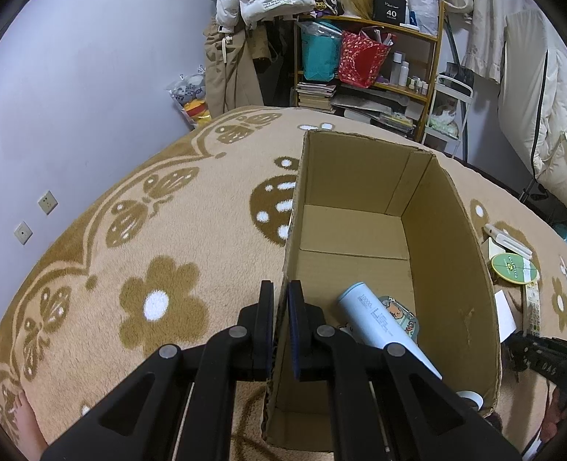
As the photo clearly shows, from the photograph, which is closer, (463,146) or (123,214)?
(123,214)

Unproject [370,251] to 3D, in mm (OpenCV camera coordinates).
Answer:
(100, 24, 245)

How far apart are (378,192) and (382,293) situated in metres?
0.117

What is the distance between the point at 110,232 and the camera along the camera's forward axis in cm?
27.5

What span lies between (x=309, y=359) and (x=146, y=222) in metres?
0.301

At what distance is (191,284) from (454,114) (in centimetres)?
124.6

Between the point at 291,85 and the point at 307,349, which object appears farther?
the point at 291,85

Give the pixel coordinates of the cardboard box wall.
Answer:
[294, 251]

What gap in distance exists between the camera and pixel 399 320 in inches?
6.71

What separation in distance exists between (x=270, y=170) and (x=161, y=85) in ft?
3.530

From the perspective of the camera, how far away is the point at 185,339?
7.17 inches

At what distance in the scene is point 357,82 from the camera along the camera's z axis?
2.658 ft

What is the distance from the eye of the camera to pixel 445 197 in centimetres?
17.3

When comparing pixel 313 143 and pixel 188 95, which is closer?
pixel 313 143

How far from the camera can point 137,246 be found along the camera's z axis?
0.834ft

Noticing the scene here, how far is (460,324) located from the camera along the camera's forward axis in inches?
4.94

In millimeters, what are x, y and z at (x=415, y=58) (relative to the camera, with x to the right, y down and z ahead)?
(681, -875, 755)

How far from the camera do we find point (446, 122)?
30.86 inches
